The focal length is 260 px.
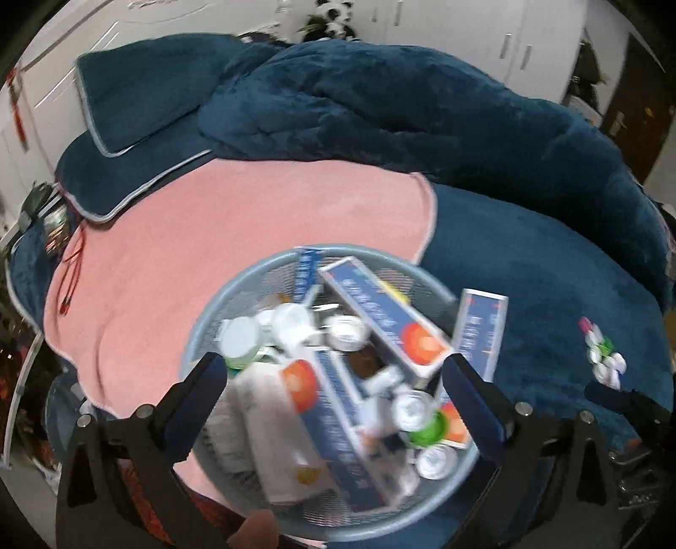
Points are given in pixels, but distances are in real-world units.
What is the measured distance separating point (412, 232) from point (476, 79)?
1.355 feet

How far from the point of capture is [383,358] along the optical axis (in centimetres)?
20.0

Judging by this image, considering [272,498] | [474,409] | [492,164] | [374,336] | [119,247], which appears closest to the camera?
[474,409]

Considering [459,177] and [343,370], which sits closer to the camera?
[343,370]

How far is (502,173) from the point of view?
0.463 meters

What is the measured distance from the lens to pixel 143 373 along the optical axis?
23.0cm

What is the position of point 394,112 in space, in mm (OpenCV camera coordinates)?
(123, -359, 464)

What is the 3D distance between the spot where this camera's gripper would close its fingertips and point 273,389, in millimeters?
76

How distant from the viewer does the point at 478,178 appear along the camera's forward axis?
490 millimetres

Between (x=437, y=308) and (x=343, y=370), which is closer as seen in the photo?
(x=343, y=370)

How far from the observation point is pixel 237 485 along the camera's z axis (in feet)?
0.464

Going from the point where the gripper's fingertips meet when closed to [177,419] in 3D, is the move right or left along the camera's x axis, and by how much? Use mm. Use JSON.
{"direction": "left", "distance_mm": 50}

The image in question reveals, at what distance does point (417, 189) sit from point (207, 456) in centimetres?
53.7

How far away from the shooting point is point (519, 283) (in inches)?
14.27

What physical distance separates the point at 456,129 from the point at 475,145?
52mm

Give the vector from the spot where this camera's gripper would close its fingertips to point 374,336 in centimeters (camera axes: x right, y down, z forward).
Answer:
(3.0, 1.0, 7.1)

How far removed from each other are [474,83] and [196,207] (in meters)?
0.620

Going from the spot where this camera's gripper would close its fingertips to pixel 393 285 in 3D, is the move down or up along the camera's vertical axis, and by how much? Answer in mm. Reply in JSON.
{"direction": "up", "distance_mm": 30}

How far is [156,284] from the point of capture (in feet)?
0.968

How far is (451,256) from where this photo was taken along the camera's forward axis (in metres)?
0.382

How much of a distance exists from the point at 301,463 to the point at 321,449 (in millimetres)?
18

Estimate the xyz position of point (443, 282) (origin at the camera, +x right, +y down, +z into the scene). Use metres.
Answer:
(0.151, 0.003, 0.348)

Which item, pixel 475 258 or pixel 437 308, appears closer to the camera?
pixel 437 308

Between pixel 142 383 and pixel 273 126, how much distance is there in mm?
536

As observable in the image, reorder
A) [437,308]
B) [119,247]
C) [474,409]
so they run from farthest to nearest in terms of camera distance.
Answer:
1. [119,247]
2. [437,308]
3. [474,409]

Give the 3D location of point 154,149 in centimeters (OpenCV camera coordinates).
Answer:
(-39.9, -28.4, 40.7)

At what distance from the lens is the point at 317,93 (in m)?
0.482
